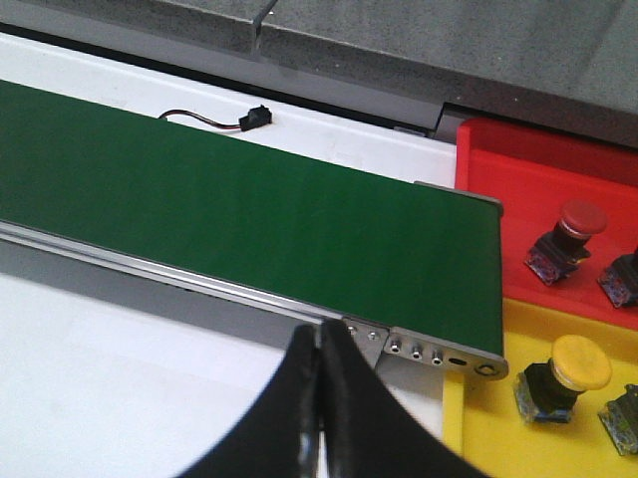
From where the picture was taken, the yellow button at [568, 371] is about 0.317 m away.
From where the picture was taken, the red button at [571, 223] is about 0.408 m away.
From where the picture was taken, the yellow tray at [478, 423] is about 0.362 m away.
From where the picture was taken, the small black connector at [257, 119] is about 0.561 m away.
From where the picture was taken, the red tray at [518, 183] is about 0.552 m away.
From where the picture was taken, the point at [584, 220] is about 0.407 m away.
